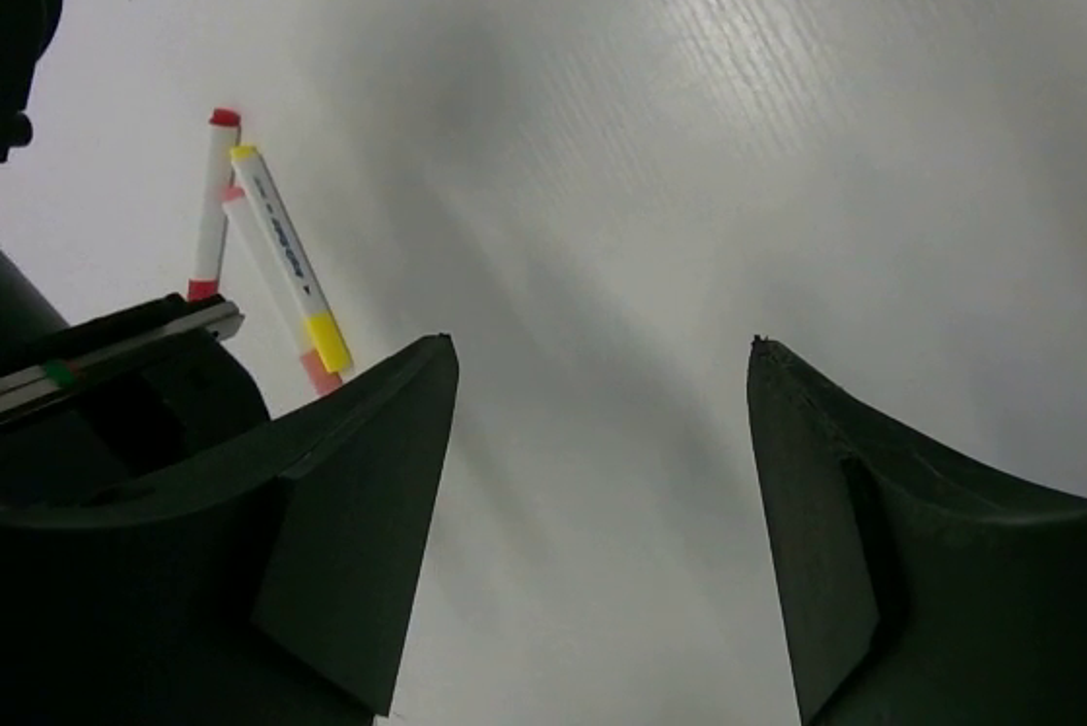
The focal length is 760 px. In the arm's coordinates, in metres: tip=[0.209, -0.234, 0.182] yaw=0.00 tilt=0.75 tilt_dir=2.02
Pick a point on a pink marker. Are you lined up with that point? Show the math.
Pink marker: at (226, 125)
Where the gripper would land, going straight down: (775, 225)
Offset right in the picture ~ -0.271 m
Offset up in the picture ~ 0.040 m
Picture right, in the arm's axes = (cos(yaw), sin(yaw)) = (cos(0.00), sin(0.00)) = (1.000, 0.000)
Picture up, in the arm's axes = (-sin(yaw), cos(yaw)) = (0.000, 1.000)
Move = offset right * picture right + offset up * picture up = -0.271 * (1.000, 0.000) + 0.040 * (0.000, 1.000) = (-0.271, 0.040) m
New position = tip + move = (0.209, -0.234) + (-0.271, 0.040) = (-0.062, -0.194) m
Length of the move = sqrt((-0.271)**2 + 0.040**2) = 0.274 m
Lined up (within 0.02 m)? 0.274 >= 0.02, so no
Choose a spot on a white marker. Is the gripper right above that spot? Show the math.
White marker: at (257, 183)
Where the gripper would land, going straight down: (775, 225)
Offset right in the picture ~ -0.257 m
Offset up in the picture ~ 0.011 m
Picture right, in the arm's axes = (cos(yaw), sin(yaw)) = (cos(0.00), sin(0.00)) = (1.000, 0.000)
Picture up, in the arm's axes = (-sin(yaw), cos(yaw)) = (0.000, 1.000)
Move = offset right * picture right + offset up * picture up = -0.257 * (1.000, 0.000) + 0.011 * (0.000, 1.000) = (-0.257, 0.011) m
New position = tip + move = (0.209, -0.234) + (-0.257, 0.011) = (-0.048, -0.223) m
Length of the move = sqrt((-0.257)**2 + 0.011**2) = 0.257 m
Lined up (within 0.02 m)? 0.257 >= 0.02, so no
